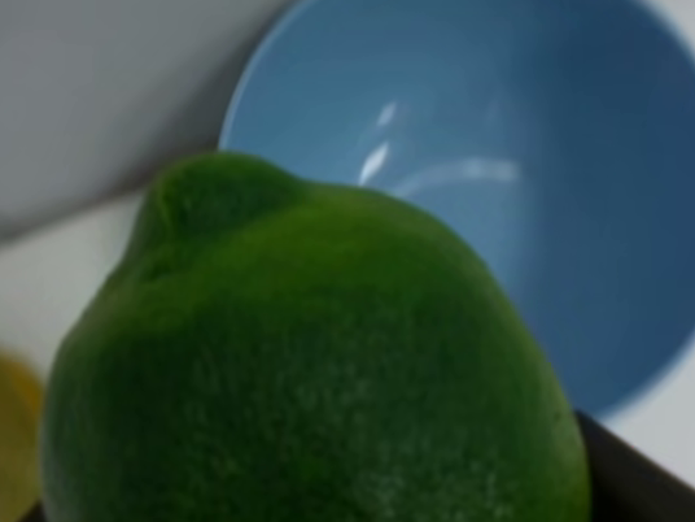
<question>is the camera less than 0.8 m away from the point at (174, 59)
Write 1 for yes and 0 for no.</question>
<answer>1</answer>
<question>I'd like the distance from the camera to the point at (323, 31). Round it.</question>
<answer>34 cm.</answer>
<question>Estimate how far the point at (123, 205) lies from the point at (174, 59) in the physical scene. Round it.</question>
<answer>9 cm.</answer>
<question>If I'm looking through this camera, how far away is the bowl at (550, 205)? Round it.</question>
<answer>39 cm.</answer>
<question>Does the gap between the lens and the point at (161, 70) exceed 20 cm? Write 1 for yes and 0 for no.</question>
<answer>1</answer>
